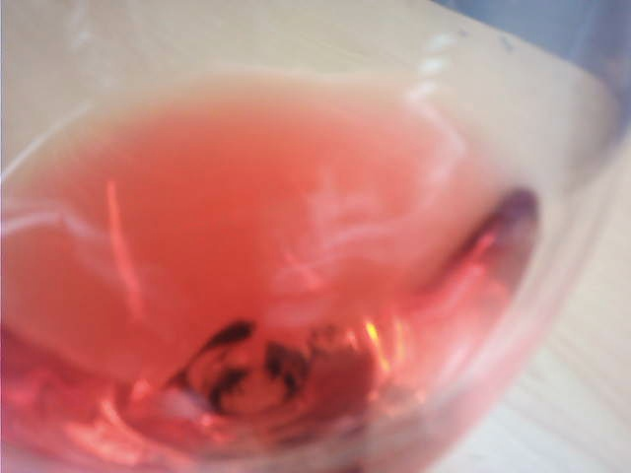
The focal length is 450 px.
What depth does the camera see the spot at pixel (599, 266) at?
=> Approx. 13 inches
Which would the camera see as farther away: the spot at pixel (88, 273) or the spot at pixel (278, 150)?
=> The spot at pixel (278, 150)
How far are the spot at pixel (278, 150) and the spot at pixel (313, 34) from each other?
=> Approx. 9 inches
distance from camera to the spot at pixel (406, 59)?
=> Approx. 21 inches
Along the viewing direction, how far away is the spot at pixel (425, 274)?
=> Approx. 12 inches
